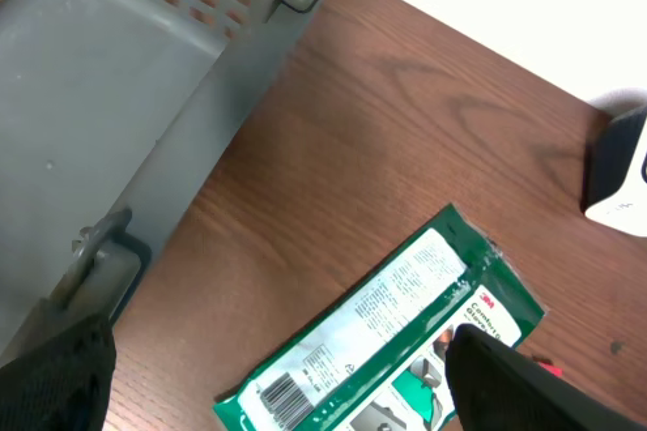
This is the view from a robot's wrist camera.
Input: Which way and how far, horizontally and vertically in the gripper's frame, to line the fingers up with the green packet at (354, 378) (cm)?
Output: You'd move 6.7 centimeters to the right and 22.2 centimeters down.
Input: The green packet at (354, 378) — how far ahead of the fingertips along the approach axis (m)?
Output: Looks like 0.181 meters.
